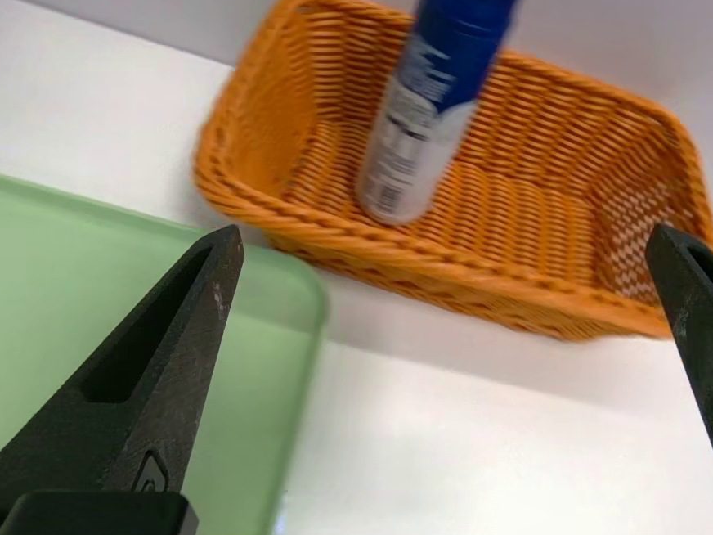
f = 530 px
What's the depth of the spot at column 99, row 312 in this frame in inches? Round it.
12 inches
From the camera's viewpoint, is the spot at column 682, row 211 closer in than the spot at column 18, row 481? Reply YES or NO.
NO
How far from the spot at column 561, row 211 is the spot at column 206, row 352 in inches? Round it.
14 inches
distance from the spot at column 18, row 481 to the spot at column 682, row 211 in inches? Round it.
14 inches
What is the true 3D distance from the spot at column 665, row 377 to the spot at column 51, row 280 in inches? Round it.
15 inches
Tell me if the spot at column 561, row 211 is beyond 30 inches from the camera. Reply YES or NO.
NO
